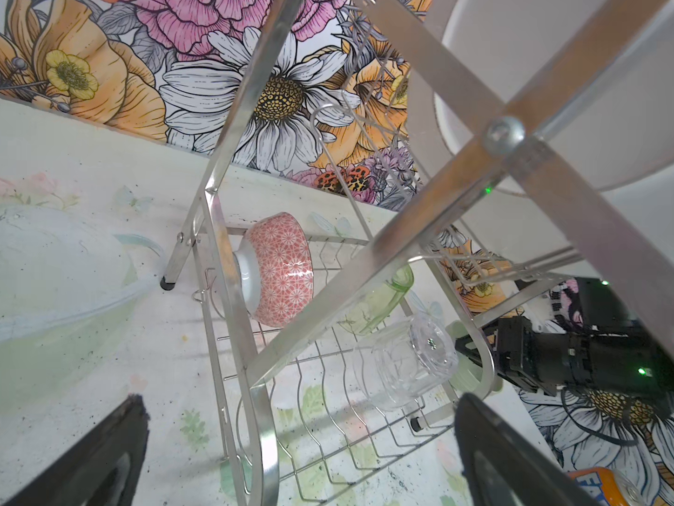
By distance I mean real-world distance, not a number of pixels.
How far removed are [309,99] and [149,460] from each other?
52.2cm

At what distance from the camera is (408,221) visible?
0.111m

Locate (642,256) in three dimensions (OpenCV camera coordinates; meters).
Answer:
(0.071, 0.001, 0.083)

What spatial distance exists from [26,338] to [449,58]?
14.02 inches

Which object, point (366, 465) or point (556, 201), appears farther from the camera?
point (366, 465)

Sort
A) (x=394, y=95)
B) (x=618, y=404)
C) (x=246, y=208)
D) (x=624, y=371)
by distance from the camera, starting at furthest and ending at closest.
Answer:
1. (x=618, y=404)
2. (x=394, y=95)
3. (x=246, y=208)
4. (x=624, y=371)

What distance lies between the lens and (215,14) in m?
0.396

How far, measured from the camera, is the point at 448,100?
4.69 inches

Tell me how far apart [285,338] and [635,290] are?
13.0cm

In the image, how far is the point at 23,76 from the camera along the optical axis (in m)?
0.360

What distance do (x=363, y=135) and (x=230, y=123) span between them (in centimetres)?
47.7

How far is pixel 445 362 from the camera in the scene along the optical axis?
0.351 meters

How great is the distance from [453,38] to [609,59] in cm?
13.8

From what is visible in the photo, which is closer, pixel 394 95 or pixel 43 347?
pixel 43 347

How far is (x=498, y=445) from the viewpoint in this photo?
86 millimetres

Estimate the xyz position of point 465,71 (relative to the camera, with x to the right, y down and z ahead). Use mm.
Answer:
(45, -61, 115)

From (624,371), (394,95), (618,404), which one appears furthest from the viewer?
(618,404)

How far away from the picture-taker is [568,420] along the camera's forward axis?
695 mm

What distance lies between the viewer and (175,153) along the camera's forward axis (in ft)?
1.569

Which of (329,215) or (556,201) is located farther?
(329,215)

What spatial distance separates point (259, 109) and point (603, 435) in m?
0.843

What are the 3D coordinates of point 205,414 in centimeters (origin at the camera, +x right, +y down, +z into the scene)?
(-13.0, 14.7, 30.2)

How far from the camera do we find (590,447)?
2.198 ft
